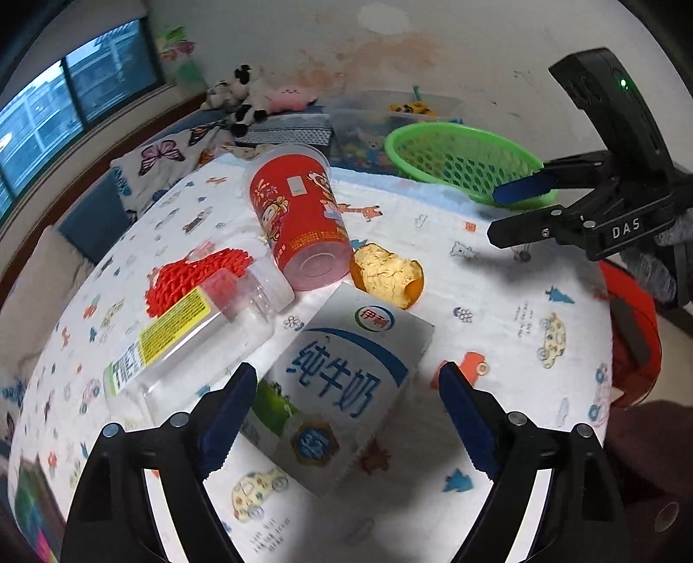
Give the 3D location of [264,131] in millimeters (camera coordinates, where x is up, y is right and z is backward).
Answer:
(745, -370, -1011)

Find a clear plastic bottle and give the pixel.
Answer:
(191, 338)

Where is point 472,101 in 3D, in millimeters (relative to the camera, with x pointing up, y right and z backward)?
(702, 462, -699)

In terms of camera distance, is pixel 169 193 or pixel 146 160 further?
pixel 146 160

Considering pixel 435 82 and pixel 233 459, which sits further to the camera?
pixel 435 82

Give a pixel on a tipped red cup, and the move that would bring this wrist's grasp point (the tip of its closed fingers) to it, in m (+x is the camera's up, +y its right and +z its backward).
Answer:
(299,221), offset (0.086, -0.032, -0.048)

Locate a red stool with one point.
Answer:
(637,342)

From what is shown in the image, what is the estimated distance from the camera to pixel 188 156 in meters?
0.866

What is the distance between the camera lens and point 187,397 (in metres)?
0.171

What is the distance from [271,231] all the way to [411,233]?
12.8 cm

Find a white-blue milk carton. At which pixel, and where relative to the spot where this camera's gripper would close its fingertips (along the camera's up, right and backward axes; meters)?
(342,386), offset (-0.010, -0.001, 0.005)

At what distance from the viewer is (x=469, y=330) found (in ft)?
0.579

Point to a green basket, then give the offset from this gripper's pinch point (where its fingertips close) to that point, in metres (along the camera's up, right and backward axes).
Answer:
[459, 160], offset (0.297, 0.223, -0.310)

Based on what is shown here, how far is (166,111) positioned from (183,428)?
70.10 inches

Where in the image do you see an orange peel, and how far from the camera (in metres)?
[386,275], 0.186 metres

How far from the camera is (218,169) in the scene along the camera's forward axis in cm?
42.0

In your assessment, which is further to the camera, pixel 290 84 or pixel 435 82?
pixel 290 84

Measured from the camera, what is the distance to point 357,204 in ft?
0.915

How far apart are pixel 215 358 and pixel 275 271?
0.286ft

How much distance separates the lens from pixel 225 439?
0.074 m

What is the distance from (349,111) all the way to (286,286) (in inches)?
30.48

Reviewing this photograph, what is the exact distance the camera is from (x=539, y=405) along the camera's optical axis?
13.4 cm

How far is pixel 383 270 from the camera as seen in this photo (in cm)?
18.7
